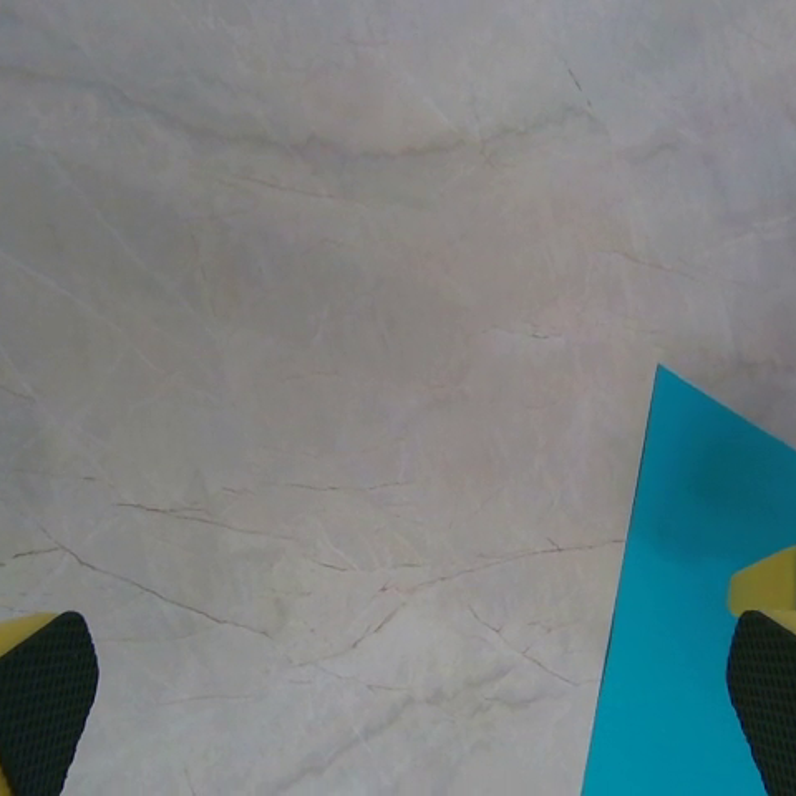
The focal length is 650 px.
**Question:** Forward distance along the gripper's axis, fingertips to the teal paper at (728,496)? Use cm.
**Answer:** Roughly 18.5 centimetres.

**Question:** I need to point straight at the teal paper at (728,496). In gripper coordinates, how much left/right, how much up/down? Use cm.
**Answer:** Right 15.3 centimetres, down 10.2 centimetres.

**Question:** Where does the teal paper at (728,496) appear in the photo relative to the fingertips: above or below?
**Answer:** Above.

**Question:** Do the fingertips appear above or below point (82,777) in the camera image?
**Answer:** Above.

